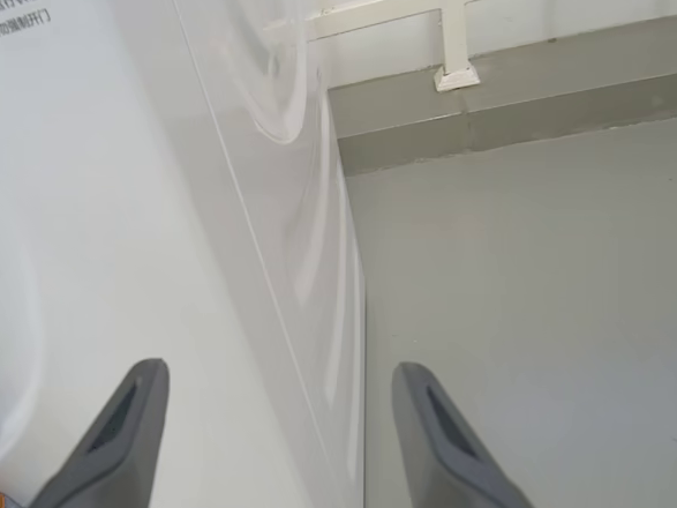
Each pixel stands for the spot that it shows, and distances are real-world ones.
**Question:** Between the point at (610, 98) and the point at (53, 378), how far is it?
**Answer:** 0.800m.

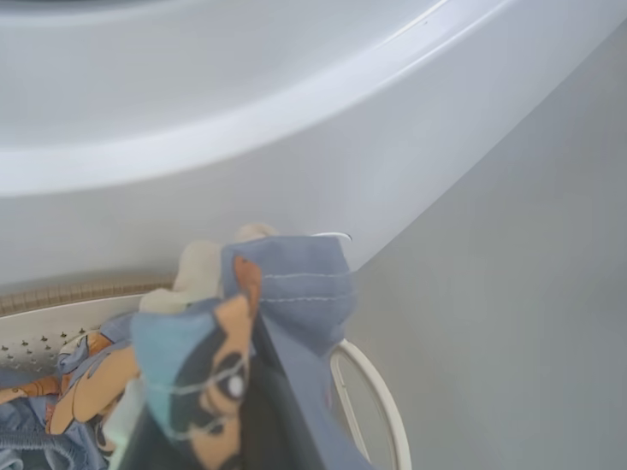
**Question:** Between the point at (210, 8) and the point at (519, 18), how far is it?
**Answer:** 0.140m.

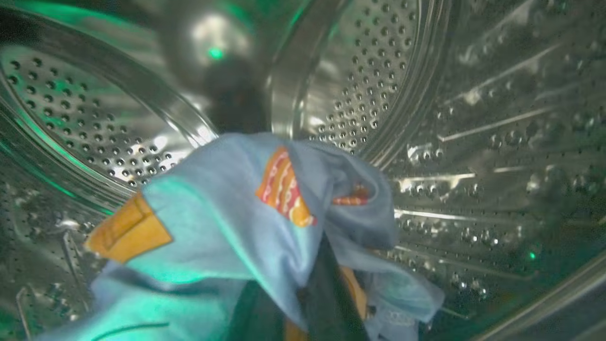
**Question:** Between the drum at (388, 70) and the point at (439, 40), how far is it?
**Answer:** 0.062m.

